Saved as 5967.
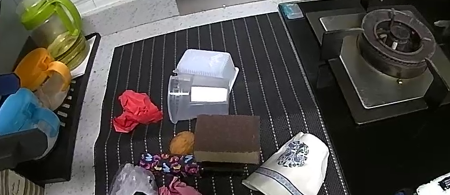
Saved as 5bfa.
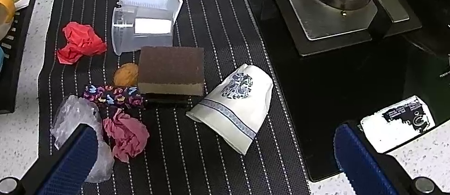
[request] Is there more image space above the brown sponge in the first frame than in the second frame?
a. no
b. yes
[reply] b.
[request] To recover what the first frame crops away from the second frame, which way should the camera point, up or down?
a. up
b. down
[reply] b.
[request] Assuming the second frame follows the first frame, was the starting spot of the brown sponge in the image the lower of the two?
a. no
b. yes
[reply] b.
